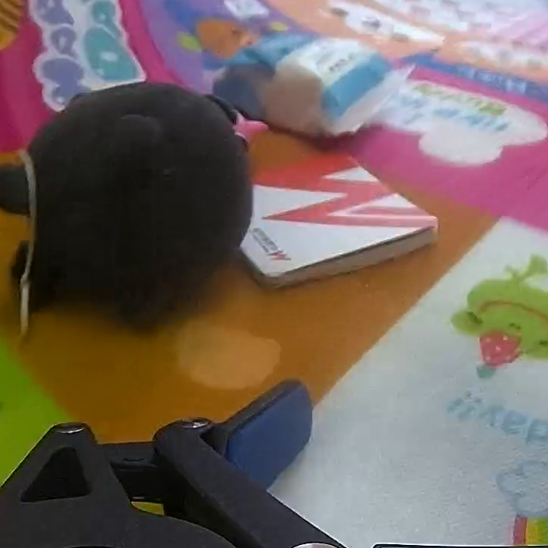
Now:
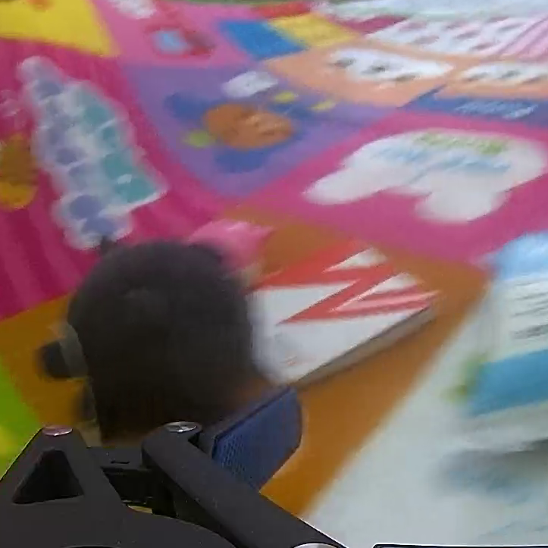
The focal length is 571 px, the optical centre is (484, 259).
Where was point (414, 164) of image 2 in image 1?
[411, 107]
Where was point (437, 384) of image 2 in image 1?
[435, 306]
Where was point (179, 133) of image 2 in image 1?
[169, 31]
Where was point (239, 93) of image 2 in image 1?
[234, 13]
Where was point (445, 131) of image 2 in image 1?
[441, 86]
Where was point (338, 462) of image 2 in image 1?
[318, 369]
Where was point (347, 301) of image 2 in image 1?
[338, 210]
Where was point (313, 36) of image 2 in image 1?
out of view
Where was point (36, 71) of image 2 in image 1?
out of view
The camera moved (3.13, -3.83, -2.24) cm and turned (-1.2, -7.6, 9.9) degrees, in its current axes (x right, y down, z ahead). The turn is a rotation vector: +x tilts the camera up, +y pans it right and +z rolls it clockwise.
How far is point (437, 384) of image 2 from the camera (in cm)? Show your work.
Match in image 1: (435, 306)
Lens distortion: small
Without the rotation = (435, 306) rotated by (1.2, 7.6, -9.9) degrees = (518, 295)
Disparity in y = 295 − 384 = -89 px
Pixels from centre = 295 − 259 = 36 px
Depth = (focal length × move down − pixels from centre × move ahead) ÷ disparity = (571 × (-3.83) − 36 × (-2.24)) ÷ (-89) = (-2186.93 − (-80.64)) ÷ (-89) = -2106.29 ÷ (-89) = 23.7 cm
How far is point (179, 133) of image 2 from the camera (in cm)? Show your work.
Match in image 1: (169, 31)
Lens distortion: too large to triangulate
Depth by eye ≈ 40.4 cm
